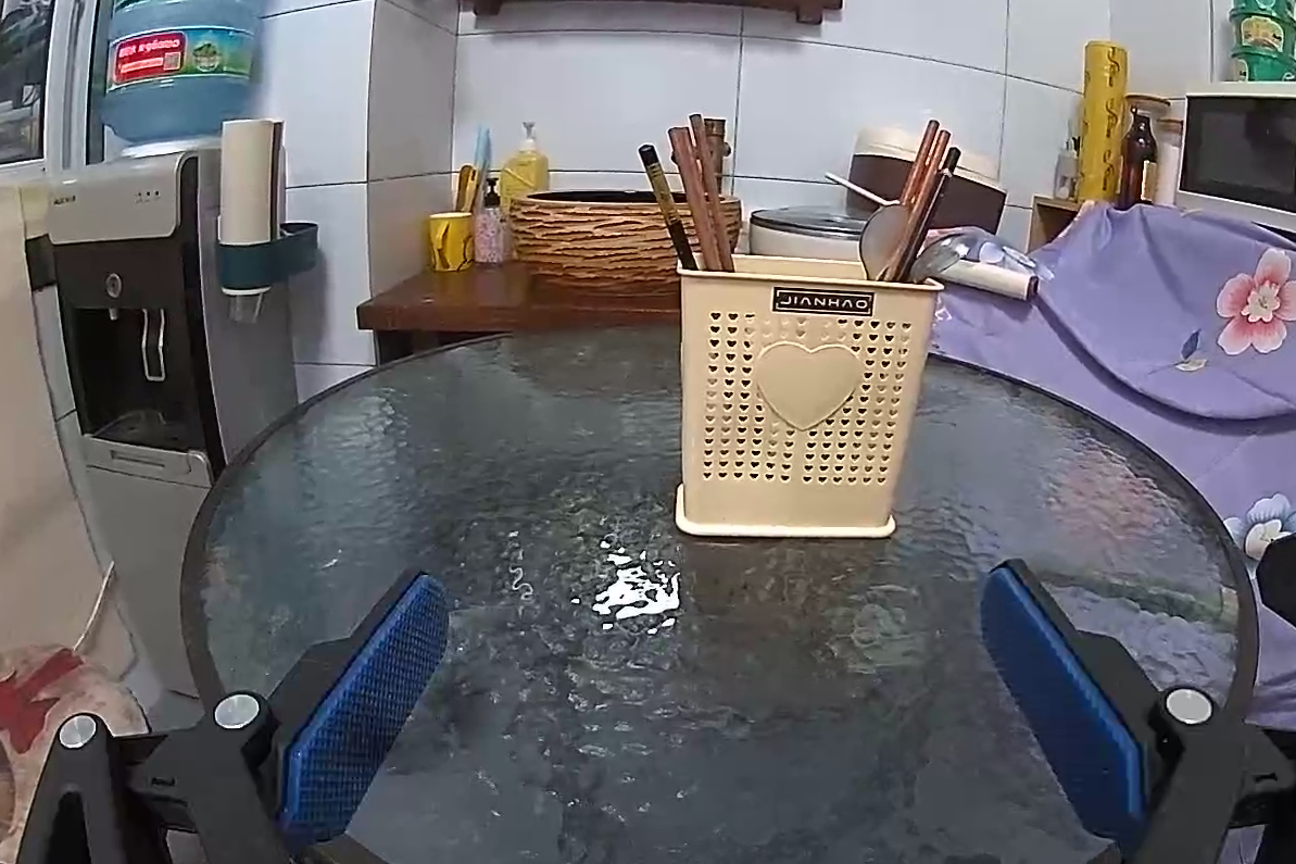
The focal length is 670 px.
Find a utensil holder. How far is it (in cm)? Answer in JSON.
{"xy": [804, 360], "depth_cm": 35.0}
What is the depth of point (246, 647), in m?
0.244
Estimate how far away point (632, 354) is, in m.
0.736
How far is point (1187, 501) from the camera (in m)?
0.431
